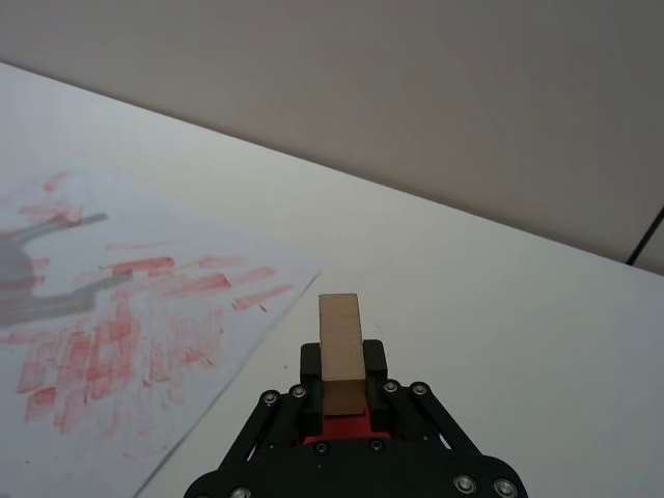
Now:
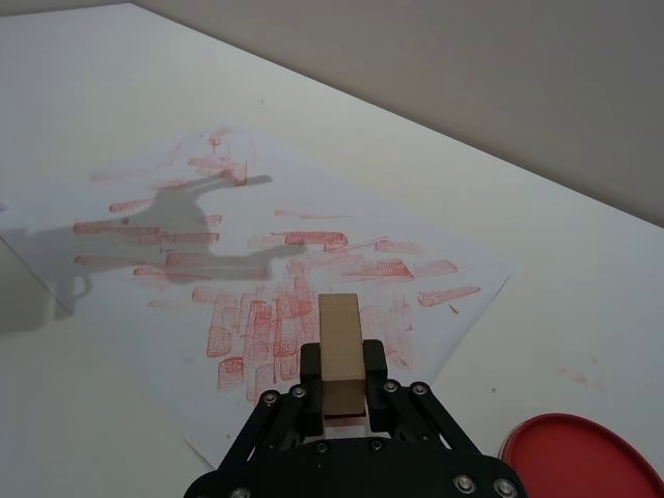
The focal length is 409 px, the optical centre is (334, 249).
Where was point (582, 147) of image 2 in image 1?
[391, 150]
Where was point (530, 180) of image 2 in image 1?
[353, 183]
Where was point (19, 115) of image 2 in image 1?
out of view
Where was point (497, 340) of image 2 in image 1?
[299, 329]
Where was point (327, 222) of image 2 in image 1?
[156, 249]
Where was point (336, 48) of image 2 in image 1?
[176, 83]
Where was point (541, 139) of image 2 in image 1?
[359, 147]
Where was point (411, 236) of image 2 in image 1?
[234, 249]
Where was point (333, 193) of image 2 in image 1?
[166, 221]
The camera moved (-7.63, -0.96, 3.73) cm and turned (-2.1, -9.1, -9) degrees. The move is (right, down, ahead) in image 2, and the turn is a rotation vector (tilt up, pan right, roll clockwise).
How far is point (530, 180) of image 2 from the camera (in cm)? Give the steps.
In image 1: (353, 183)
Lens distortion: small
Without the rotation = (353, 183) rotated by (2.1, 9.1, 9) degrees = (431, 175)
Shift in x = 431 − 530 = -99 px
Pixels from centre = 431 − 334 = 97 px
Depth = (focal length × move right − pixels from centre × move ahead) / shift = (409 × (-7.63) − 97 × 3.73) / (-99) = (-3120.67 − 361.81) / (-99) = -3482.48 / (-99) = 35.2 cm
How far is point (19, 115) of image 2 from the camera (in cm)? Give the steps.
In image 1: out of view, so can't triangulate
Depth ≈ 36.9 cm
